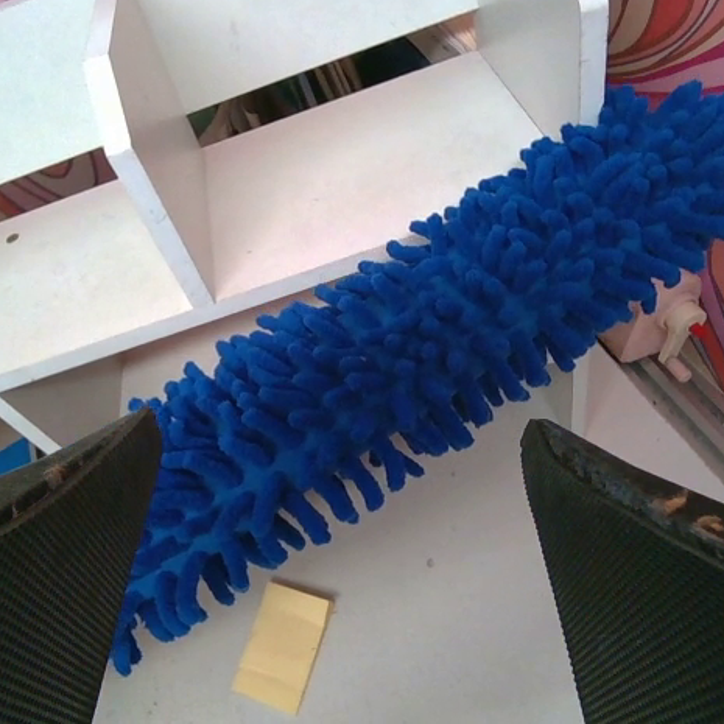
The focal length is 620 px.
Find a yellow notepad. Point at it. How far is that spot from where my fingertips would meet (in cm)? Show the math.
Where the fingertips would meet: at (340, 428), depth ≈ 14.9 cm
Yellow notepad: at (277, 660), depth ≈ 42.9 cm
Forward = object depth - fingertip depth = 42.9 - 14.9 = 28.0 cm
Right of the fingertips ≈ -4.7 cm
Down from the fingertips ≈ 19.5 cm
Straight-line distance = √(forward² + right² + down²) = √(28.0² + (-4.7)² + 19.5²) = 34.4 cm
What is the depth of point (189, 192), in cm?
31.6
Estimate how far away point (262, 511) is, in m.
0.213
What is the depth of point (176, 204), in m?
0.283
